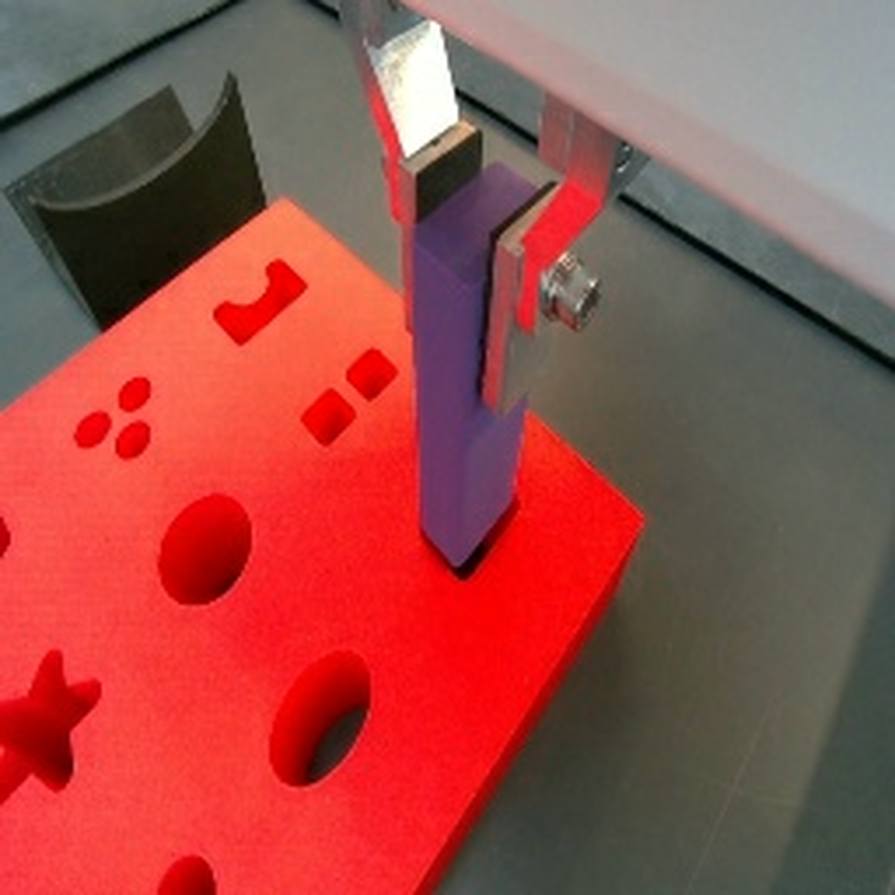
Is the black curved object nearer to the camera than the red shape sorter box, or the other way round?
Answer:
Looks like the red shape sorter box.
